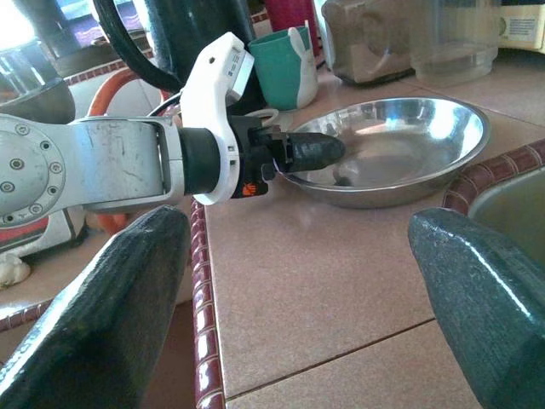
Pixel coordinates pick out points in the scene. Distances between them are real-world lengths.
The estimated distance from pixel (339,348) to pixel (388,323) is 2.7 cm.
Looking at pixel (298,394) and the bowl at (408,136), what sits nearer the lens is pixel (298,394).
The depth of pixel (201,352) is 18.5 cm.
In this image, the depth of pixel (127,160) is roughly 20.3 cm.
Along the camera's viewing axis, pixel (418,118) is 31.2 cm out.
